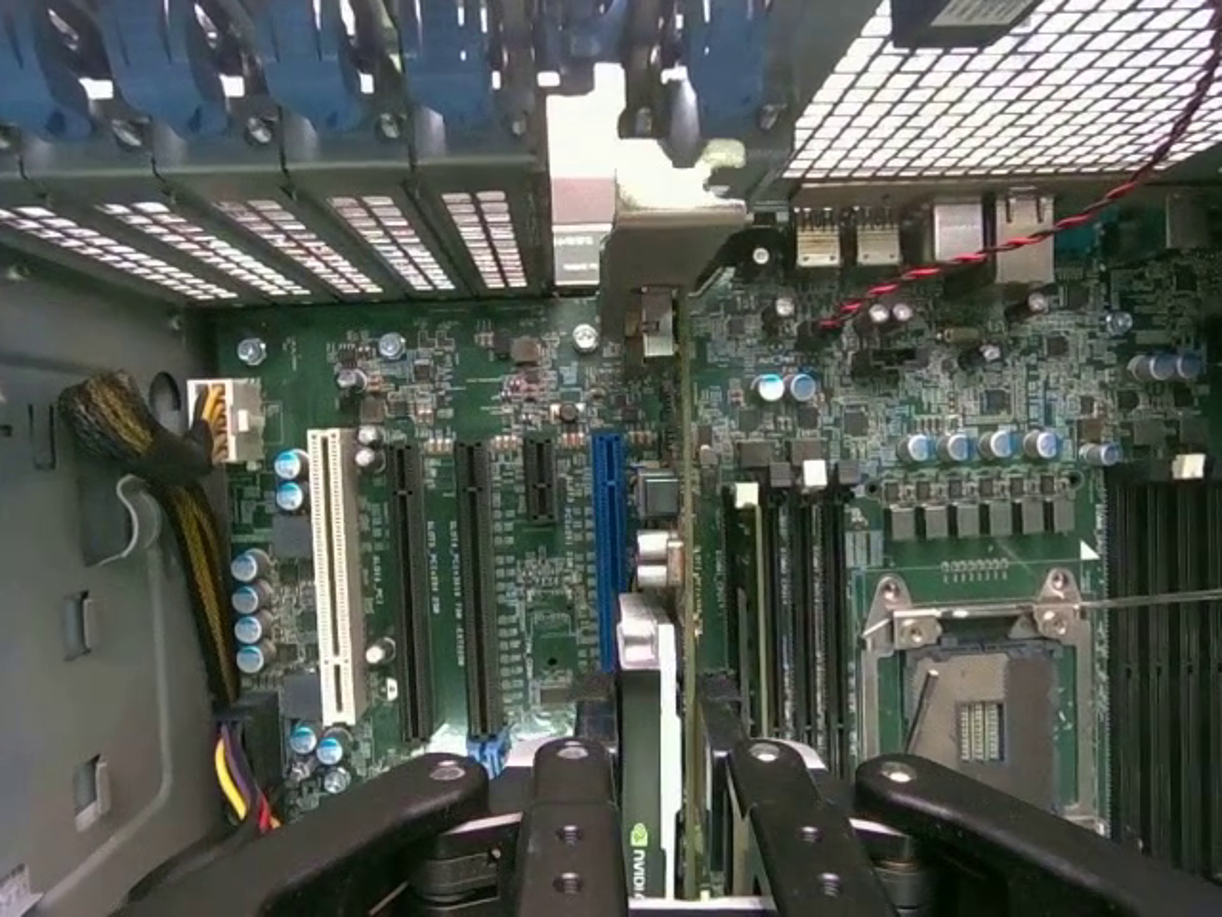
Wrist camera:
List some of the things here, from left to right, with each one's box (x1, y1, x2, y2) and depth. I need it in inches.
- black yellow cable bundle: [59, 373, 239, 707], 6.3 in
- black yellow cable bundle: [214, 726, 281, 833], 7.5 in
- green motherboard: [216, 250, 1222, 829], 9.1 in

